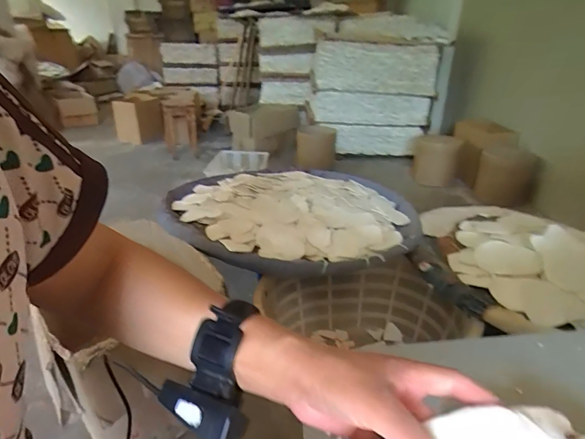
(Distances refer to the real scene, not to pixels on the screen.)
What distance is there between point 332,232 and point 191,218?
47.2 centimetres

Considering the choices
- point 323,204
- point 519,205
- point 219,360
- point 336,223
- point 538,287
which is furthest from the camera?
point 519,205

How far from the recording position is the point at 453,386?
0.271m

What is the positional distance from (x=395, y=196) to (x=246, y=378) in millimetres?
1291

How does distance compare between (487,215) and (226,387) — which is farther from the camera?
(487,215)

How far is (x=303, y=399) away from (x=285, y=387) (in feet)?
0.050

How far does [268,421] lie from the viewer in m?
0.931

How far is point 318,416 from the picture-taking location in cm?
25.9

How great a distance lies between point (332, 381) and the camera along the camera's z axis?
24.6 centimetres

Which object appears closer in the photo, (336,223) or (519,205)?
(336,223)

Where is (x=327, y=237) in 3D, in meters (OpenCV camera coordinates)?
(0.109, 0.056, 1.162)

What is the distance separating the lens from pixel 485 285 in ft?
3.204

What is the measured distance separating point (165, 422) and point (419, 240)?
835 mm

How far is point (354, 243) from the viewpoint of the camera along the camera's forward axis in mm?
1124

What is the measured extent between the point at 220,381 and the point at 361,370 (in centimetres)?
10.8

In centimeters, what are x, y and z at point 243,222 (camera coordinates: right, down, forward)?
(-16.3, 0.9, 123.1)

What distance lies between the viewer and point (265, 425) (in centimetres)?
92.3

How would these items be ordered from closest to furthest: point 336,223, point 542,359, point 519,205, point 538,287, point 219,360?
1. point 219,360
2. point 542,359
3. point 538,287
4. point 336,223
5. point 519,205

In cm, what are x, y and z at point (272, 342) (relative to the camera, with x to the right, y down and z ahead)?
(-1.5, 8.8, 26.6)

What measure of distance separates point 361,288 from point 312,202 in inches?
13.78

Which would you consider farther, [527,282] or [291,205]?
[291,205]

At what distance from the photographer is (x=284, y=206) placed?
1409 millimetres

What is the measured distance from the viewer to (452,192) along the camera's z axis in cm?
235.5
